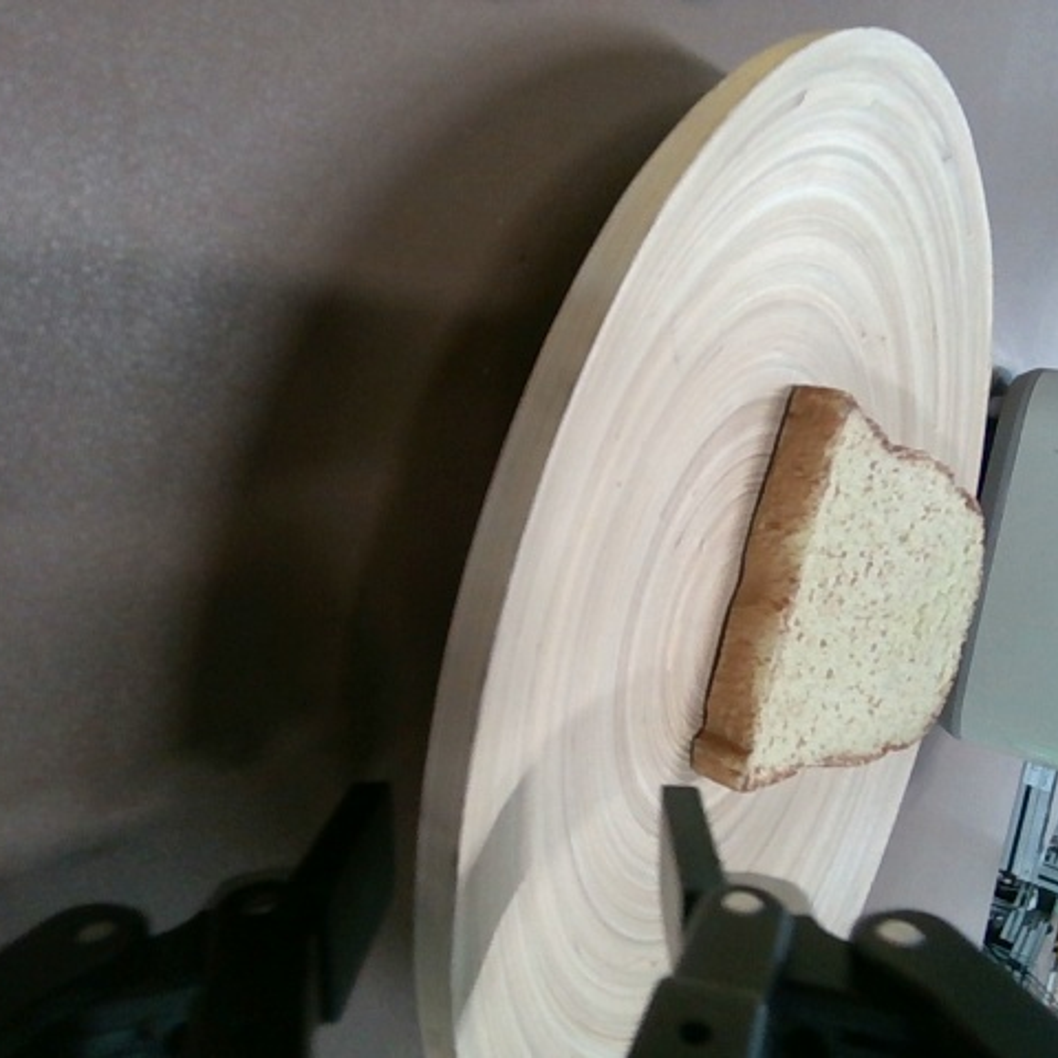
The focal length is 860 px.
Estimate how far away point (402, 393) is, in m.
0.149
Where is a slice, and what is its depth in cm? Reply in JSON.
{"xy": [862, 563], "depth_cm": 26.5}
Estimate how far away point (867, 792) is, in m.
0.341
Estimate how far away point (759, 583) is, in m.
0.239
